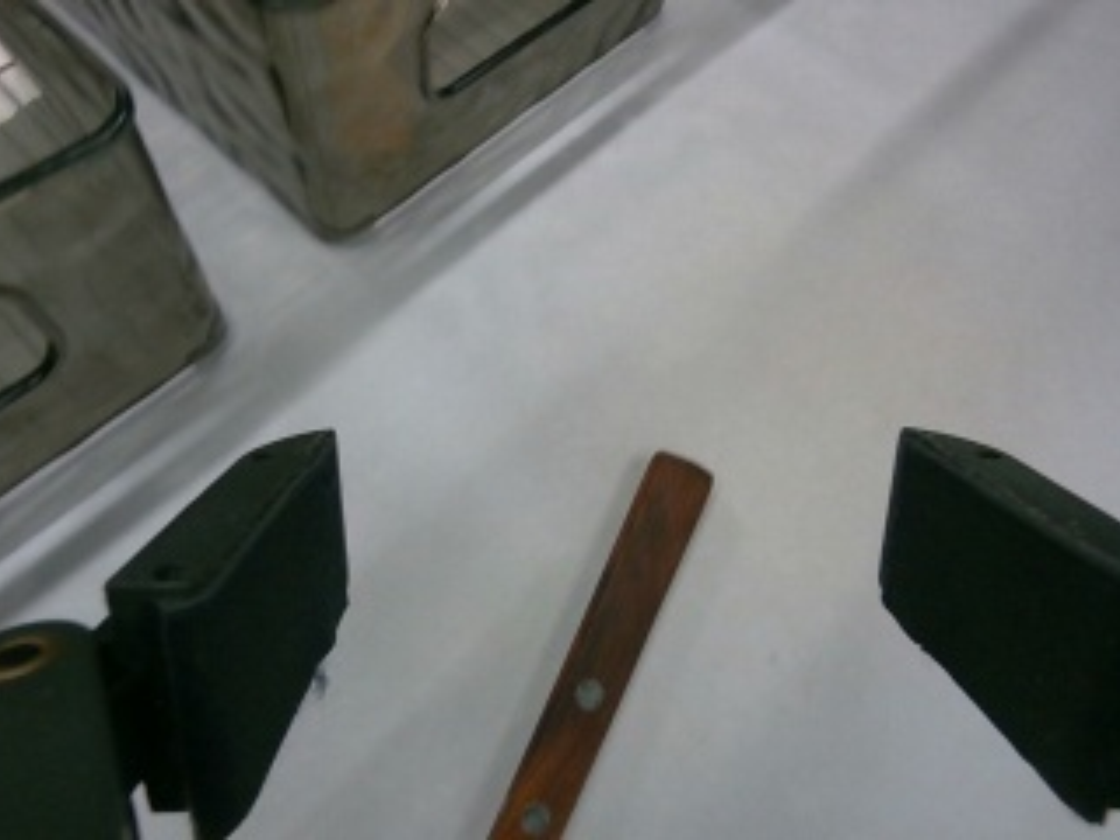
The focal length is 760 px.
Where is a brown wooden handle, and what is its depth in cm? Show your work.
Pixel: (673, 495)
Endpoints: (575, 643), (633, 668)
Size in the image = sqrt((633 - 575)**2 + (668 - 643)**2) = 63 px
True size ~ 1.5 cm
Depth = focal length * true size / size in the image = 760 * 1.5 / 63 = 18.1 cm
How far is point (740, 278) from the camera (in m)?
0.223
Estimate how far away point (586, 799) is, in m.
0.164
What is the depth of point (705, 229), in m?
0.229
